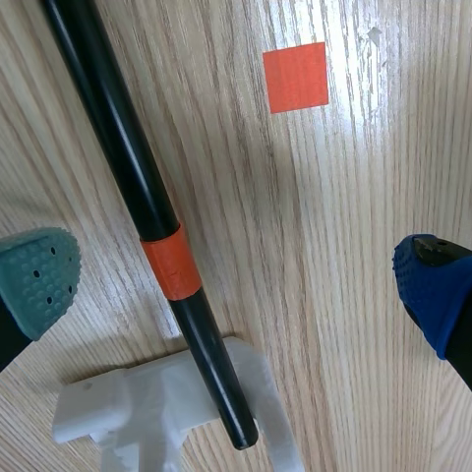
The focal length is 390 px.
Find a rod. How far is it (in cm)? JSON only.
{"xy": [138, 206], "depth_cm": 10.3}
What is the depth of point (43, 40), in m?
0.099
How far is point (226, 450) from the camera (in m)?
0.219
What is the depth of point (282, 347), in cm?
18.5
